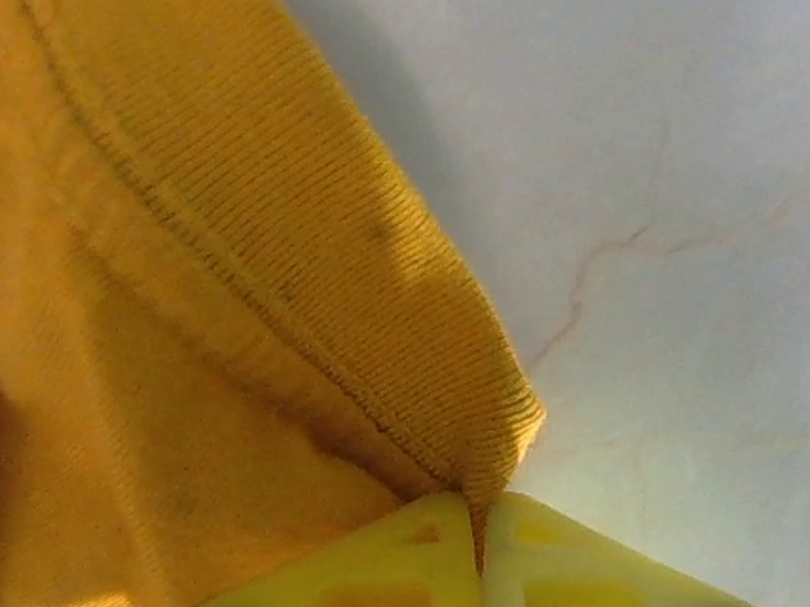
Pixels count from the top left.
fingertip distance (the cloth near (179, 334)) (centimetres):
4
